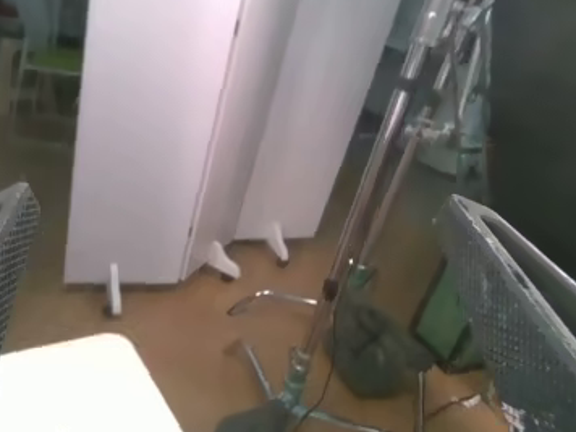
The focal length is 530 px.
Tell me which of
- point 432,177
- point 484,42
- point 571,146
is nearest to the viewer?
point 571,146

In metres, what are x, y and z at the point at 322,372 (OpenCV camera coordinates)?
(0.104, 0.497, 1.697)

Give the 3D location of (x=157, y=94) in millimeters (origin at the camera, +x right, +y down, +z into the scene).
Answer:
(-358, -334, 1415)

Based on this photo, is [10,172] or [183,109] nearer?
[183,109]

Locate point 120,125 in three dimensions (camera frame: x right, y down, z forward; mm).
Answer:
(-467, -255, 1420)

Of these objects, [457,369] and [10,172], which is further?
[10,172]

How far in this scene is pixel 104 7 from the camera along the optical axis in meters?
1.241

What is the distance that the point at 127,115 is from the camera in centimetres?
140.9

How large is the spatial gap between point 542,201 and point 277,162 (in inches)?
40.97

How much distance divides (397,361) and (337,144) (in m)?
0.877

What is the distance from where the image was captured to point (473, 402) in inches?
71.02

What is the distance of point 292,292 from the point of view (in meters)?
2.027

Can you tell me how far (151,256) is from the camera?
66.73 inches

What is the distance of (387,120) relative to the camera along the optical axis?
997 millimetres

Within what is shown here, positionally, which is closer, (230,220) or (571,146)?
(571,146)

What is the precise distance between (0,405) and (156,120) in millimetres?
1079

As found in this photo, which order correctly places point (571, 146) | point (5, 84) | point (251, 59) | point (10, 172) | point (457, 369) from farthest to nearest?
point (5, 84), point (10, 172), point (457, 369), point (251, 59), point (571, 146)

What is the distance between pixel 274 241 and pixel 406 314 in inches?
23.22

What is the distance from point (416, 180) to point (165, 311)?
2204 millimetres

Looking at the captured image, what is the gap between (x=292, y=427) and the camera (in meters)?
1.300

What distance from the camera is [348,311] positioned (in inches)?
67.25

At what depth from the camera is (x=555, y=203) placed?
1146 mm

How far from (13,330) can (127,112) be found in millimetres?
734
